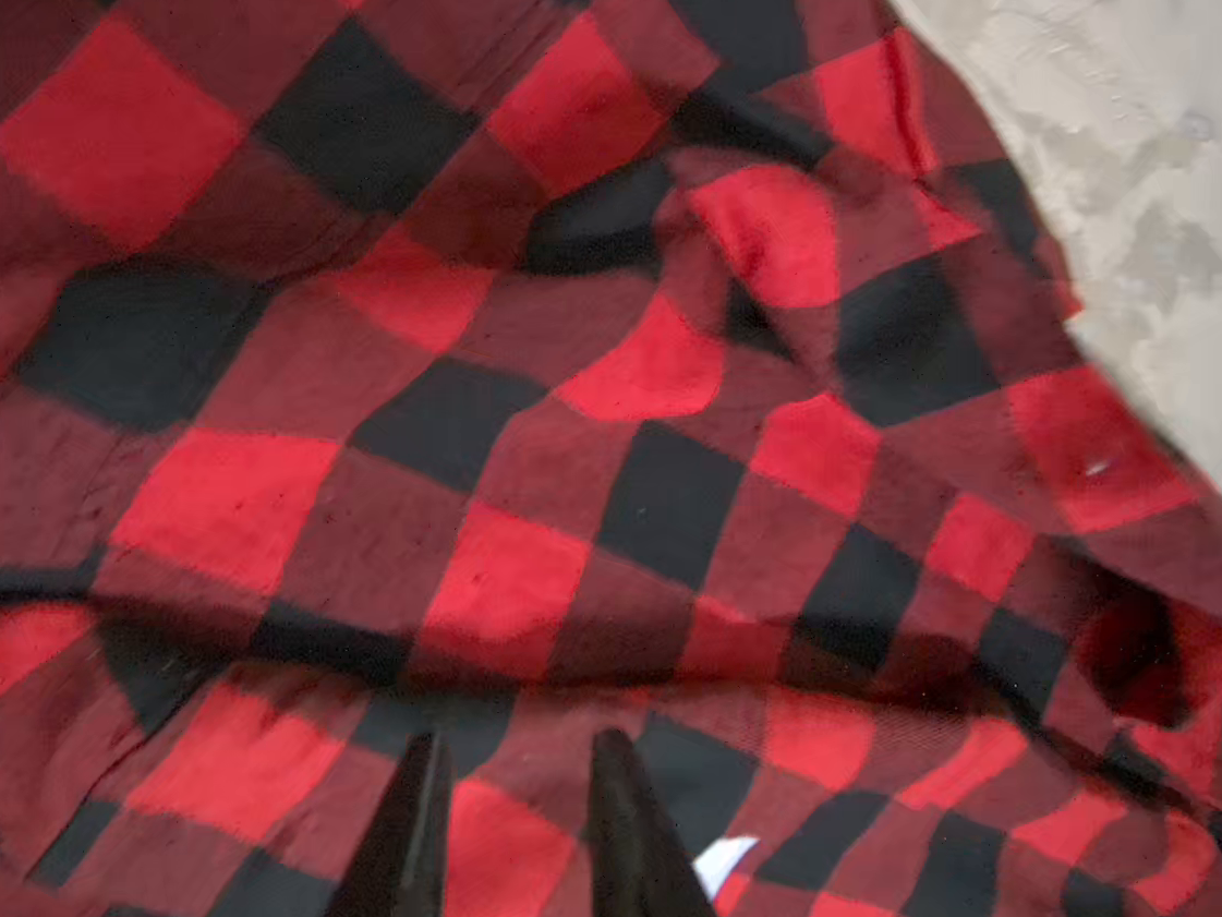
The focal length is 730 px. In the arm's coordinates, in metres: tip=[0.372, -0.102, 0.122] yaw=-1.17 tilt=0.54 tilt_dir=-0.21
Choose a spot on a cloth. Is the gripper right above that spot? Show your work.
Cloth: at (282, 300)
Spot straight below the gripper: (387, 549)
Offset right in the picture ≈ -0.026 m
Offset up in the picture ≈ 0.060 m
Picture right, in the arm's axes = (cos(yaw), sin(yaw)) = (cos(-1.17), sin(-1.17)) = (0.390, -0.921)
Picture up, in the arm's axes = (-sin(yaw), cos(yaw)) = (0.921, 0.390)
Move = offset right * picture right + offset up * picture up = -0.026 * (0.390, -0.921) + 0.060 * (0.921, 0.390) = (0.045, 0.047) m
Target = tip + move = (0.372, -0.102) + (0.045, 0.047) = (0.417, -0.055) m
Distance to move = sqrt(0.045^2 + 0.047^2) = 0.065 m
Lined up (within 0.02 m)? 0.065 >= 0.02, so no
